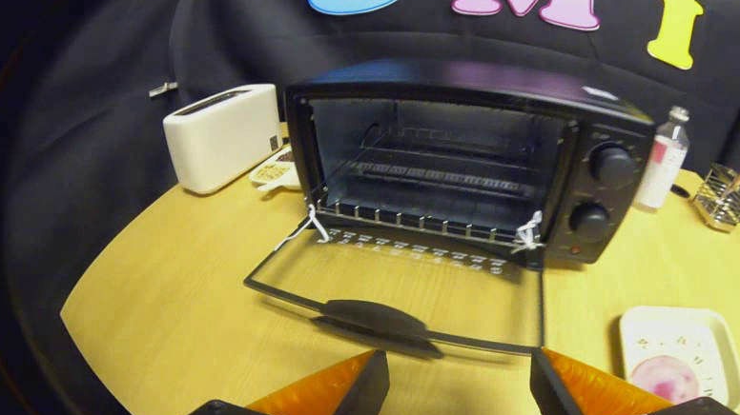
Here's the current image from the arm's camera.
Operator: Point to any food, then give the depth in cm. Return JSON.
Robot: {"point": [666, 376], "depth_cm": 13.8}
